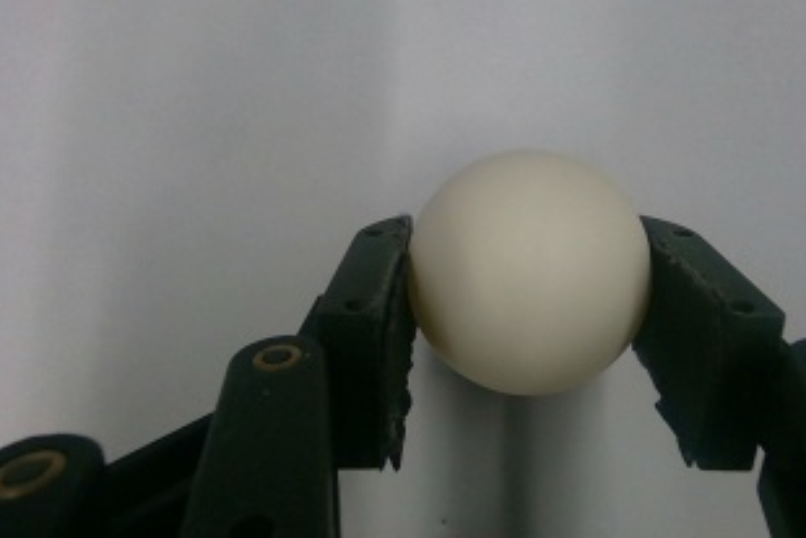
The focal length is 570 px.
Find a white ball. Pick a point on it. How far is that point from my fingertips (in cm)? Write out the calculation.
Where the fingertips would meet: pixel (521, 263), depth ≈ 11.4 cm
White ball: pixel (529, 235), depth ≈ 7.2 cm
Ahead = object depth − fingertip depth = 7.2 − 11.4 = -4.2 cm
Right of the fingertips ≈ -0.2 cm
Down from the fingertips ≈ -0.6 cm
Total distance = √(ahead² + right² + down²) = √((-4.2)² + (-0.2)² + (-0.6)²) = 4.2 cm
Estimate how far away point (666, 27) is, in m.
0.134
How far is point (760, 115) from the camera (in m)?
0.131
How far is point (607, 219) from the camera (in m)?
0.076
